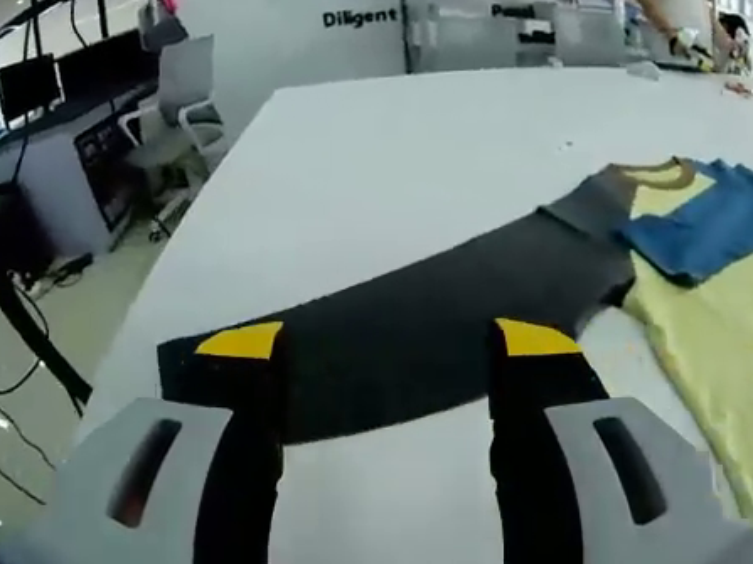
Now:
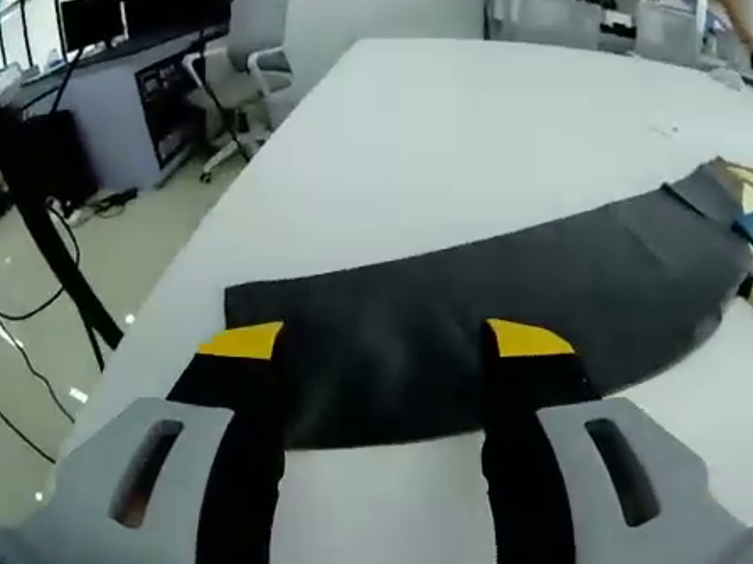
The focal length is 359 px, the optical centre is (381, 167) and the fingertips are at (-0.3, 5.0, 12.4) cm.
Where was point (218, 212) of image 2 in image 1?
[166, 259]
